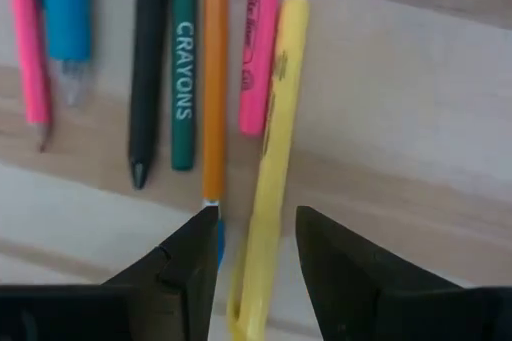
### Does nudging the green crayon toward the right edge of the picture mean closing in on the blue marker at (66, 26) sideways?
No

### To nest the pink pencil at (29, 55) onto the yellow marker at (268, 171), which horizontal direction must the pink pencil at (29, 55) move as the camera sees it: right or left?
Right

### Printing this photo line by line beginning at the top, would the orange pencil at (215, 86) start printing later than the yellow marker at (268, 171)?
No

